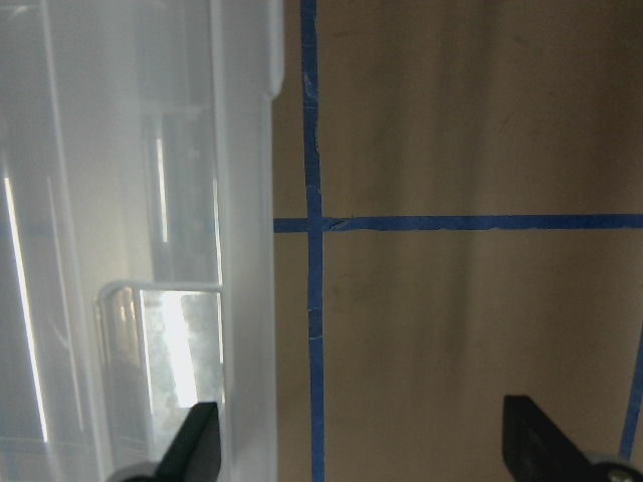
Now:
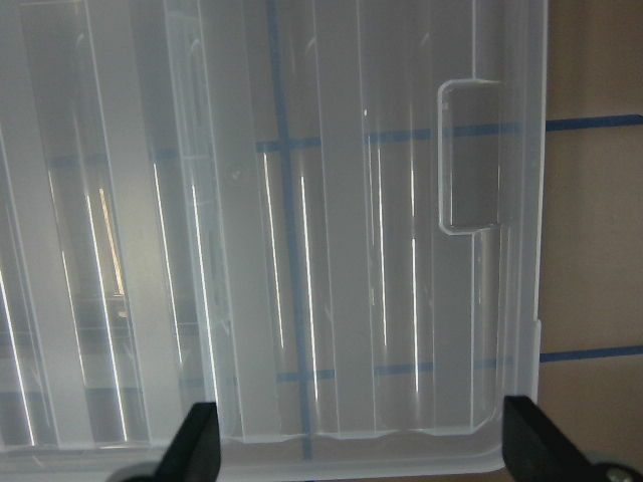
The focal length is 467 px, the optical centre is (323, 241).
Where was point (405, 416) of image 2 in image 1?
out of view
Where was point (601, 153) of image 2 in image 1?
out of view
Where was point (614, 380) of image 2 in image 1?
out of view
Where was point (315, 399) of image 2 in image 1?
out of view
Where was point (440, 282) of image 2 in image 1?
hidden
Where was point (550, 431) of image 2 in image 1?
on the gripper
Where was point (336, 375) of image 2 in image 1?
out of view
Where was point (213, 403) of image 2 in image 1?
on the gripper
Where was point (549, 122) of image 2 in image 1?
out of view
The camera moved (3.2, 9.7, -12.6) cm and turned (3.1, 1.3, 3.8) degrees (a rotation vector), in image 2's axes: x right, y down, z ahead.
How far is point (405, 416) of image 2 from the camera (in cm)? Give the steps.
In image 1: out of view, so can't triangulate
Depth ~ 50.5 cm
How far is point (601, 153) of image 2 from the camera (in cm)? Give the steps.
In image 1: out of view, so can't triangulate
Depth ~ 45.1 cm
